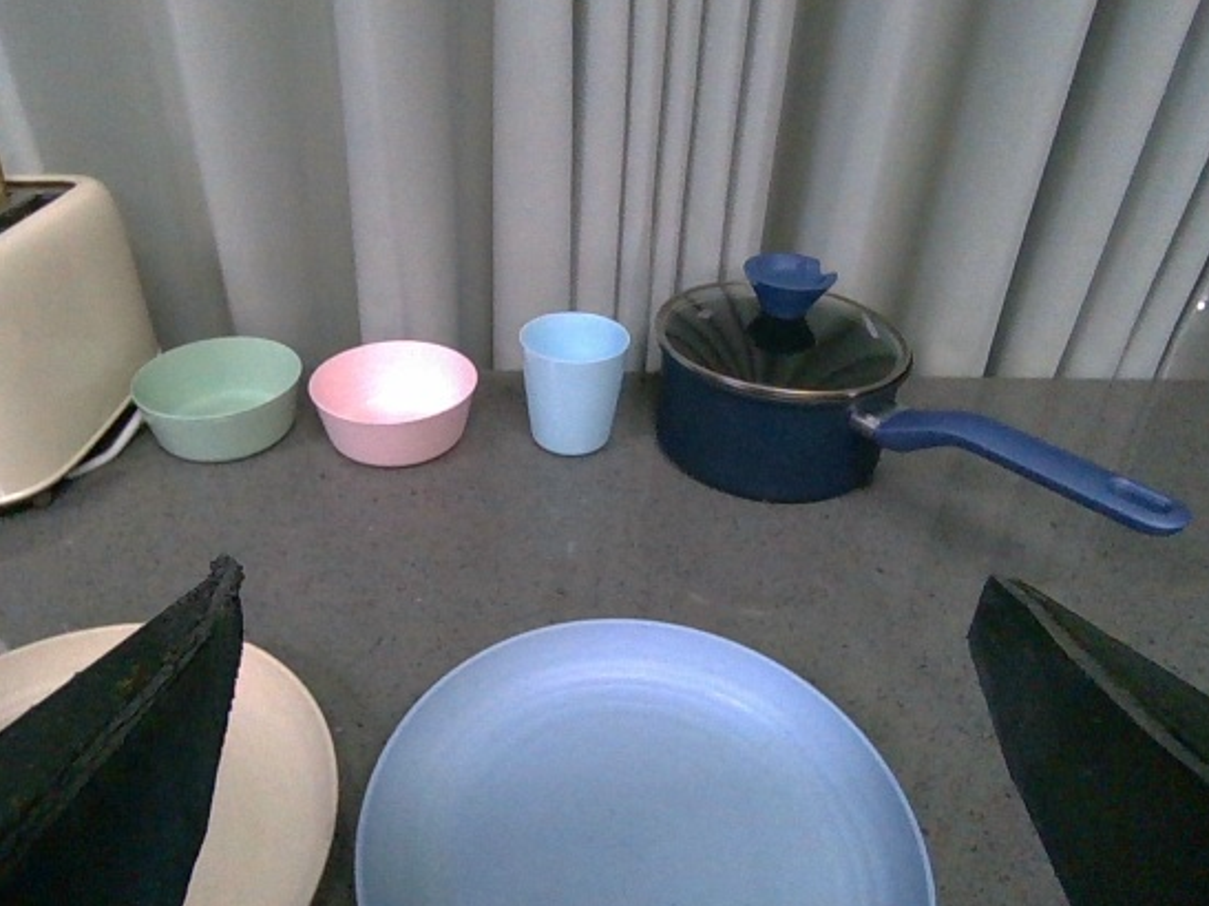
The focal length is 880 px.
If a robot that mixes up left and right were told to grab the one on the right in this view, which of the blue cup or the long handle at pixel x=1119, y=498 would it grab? The blue cup
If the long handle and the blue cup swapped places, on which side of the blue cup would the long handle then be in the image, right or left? Left
